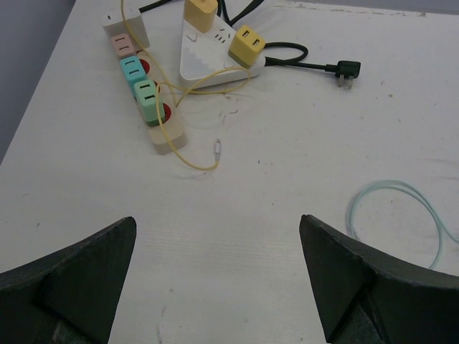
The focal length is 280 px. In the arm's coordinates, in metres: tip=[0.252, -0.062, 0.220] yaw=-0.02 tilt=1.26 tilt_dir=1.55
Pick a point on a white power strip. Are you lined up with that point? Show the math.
White power strip: pixel (204, 56)
Going straight down, the gripper lands at: (223, 263)
Error right in the image ≈ -0.030 m
Error up in the image ≈ 0.280 m
Image right, in the arm's axes = (cos(yaw), sin(yaw)) = (cos(-0.02), sin(-0.02)) = (1.000, -0.020)
Image up, in the arm's axes = (-sin(yaw), cos(yaw)) = (0.020, 1.000)
Move = error right * image right + error up * image up = -0.030 * (1.000, -0.020) + 0.280 * (0.020, 1.000) = (-0.024, 0.281) m
New position = tip + move = (0.252, -0.062) + (-0.024, 0.281) = (0.228, 0.219) m
Length of the move = sqrt((-0.024)^2 + 0.281^2) = 0.282 m
Lined up (within 0.02 m)? 0.282 >= 0.02, so no
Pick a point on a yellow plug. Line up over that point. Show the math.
Yellow plug: pixel (247, 44)
Going straight down, the gripper lands at: (223, 263)
Error right in the image ≈ 0.030 m
Error up in the image ≈ 0.272 m
Image right, in the arm's axes = (cos(yaw), sin(yaw)) = (cos(-0.02), sin(-0.02)) = (1.000, -0.020)
Image up, in the arm's axes = (-sin(yaw), cos(yaw)) = (0.020, 1.000)
Move = error right * image right + error up * image up = 0.030 * (1.000, -0.020) + 0.272 * (0.020, 1.000) = (0.035, 0.271) m
New position = tip + move = (0.252, -0.062) + (0.035, 0.271) = (0.287, 0.209) m
Length of the move = sqrt(0.035^2 + 0.271^2) = 0.273 m
Lined up before moving (within 0.02 m)? 0.273 >= 0.02, so no
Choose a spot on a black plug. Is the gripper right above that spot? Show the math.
Black plug: pixel (346, 69)
Going straight down, the gripper lands at: (223, 263)
Error right in the image ≈ 0.185 m
Error up in the image ≈ 0.280 m
Image right, in the arm's axes = (cos(yaw), sin(yaw)) = (cos(-0.02), sin(-0.02)) = (1.000, -0.020)
Image up, in the arm's axes = (-sin(yaw), cos(yaw)) = (0.020, 1.000)
Move = error right * image right + error up * image up = 0.185 * (1.000, -0.020) + 0.280 * (0.020, 1.000) = (0.191, 0.276) m
New position = tip + move = (0.252, -0.062) + (0.191, 0.276) = (0.443, 0.214) m
Length of the move = sqrt(0.191^2 + 0.276^2) = 0.336 m
Lined up (within 0.02 m)? 0.336 >= 0.02, so no
